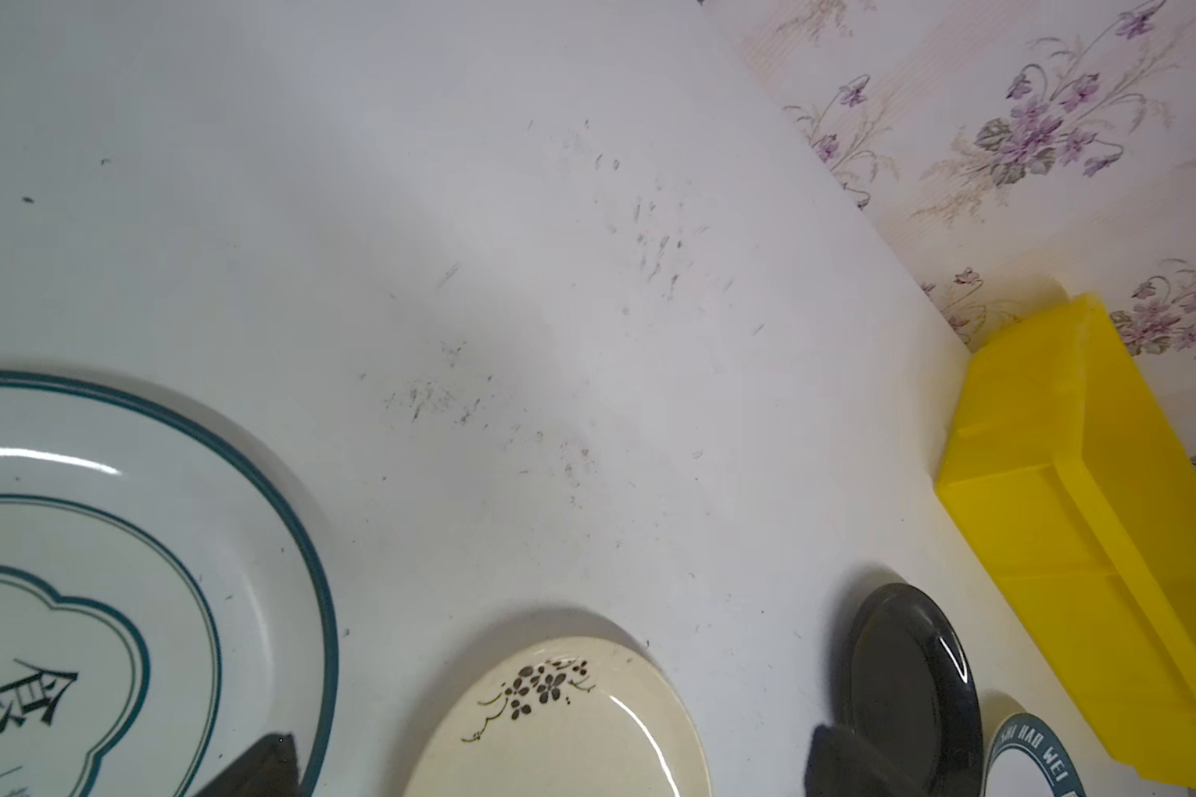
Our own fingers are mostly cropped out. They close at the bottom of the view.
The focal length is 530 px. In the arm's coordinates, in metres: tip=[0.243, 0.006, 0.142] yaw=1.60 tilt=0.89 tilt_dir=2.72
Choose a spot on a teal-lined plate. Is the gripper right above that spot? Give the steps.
Teal-lined plate: pixel (20, 616)
Going straight down, the gripper lands at: (390, 701)
Offset right in the picture ≈ -0.112 m
Offset up in the picture ≈ 0.027 m
Picture right, in the arm's axes = (cos(yaw), sin(yaw)) = (cos(1.60), sin(1.60)) = (-0.029, 1.000)
Picture up, in the arm's axes = (-sin(yaw), cos(yaw)) = (-1.000, -0.029)
Move = offset right * picture right + offset up * picture up = -0.112 * (-0.029, 1.000) + 0.027 * (-1.000, -0.029) = (-0.024, -0.113) m
New position = tip + move = (0.243, 0.006) + (-0.024, -0.113) = (0.219, -0.107) m
Distance to move = sqrt((-0.024)^2 + (-0.113)^2) = 0.116 m
Lined up (within 0.02 m)? 0.116 >= 0.02, so no
